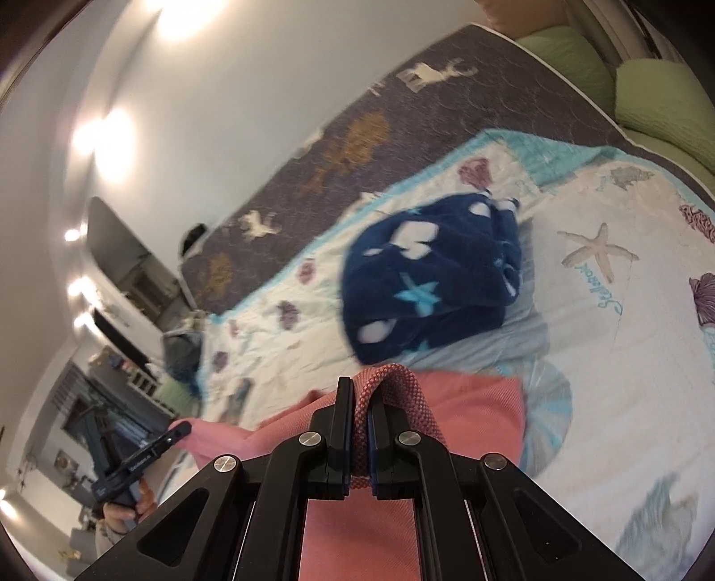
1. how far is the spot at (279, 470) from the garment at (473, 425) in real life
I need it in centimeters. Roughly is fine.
18
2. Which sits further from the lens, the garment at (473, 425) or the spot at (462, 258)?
spot at (462, 258)
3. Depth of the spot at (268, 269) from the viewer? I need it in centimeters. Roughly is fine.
106
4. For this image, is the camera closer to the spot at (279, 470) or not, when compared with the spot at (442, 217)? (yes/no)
Yes.
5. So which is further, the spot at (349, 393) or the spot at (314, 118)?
spot at (314, 118)
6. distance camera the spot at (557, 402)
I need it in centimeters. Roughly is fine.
16
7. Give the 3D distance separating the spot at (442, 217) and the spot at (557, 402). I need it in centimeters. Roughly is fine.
23
